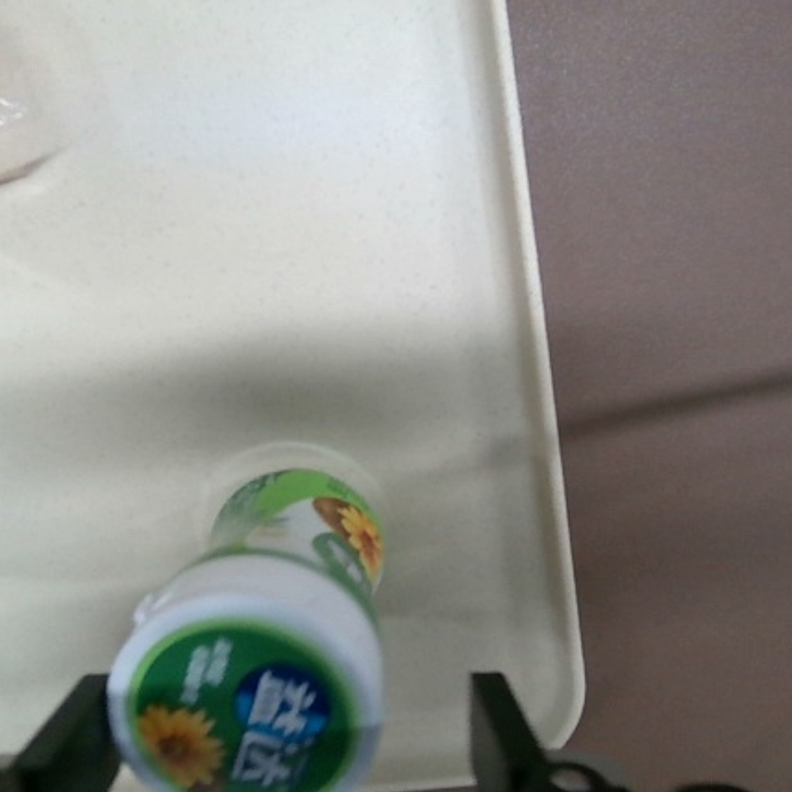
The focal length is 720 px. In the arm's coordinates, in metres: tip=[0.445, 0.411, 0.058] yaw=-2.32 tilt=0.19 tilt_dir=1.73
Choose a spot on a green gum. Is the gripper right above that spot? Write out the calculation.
Green gum: pixel (258, 674)
Going straight down, the gripper lands at: (300, 690)
Offset right in the picture ~ -0.004 m
Offset up in the picture ~ 0.017 m
Picture right, in the arm's axes = (cos(yaw), sin(yaw)) = (cos(-2.32), sin(-2.32)) = (-0.681, -0.732)
Picture up, in the arm's axes = (-sin(yaw), cos(yaw)) = (0.732, -0.681)
Move = offset right * picture right + offset up * picture up = -0.004 * (-0.681, -0.732) + 0.017 * (0.732, -0.681) = (0.015, -0.009) m
New position = tip + move = (0.445, 0.411) + (0.015, -0.009) = (0.460, 0.402) m
Distance to move = sqrt(0.015**2 + (-0.009)**2) = 0.017 m
Lined up (within 0.02 m)? 0.017 < 0.02, so yes
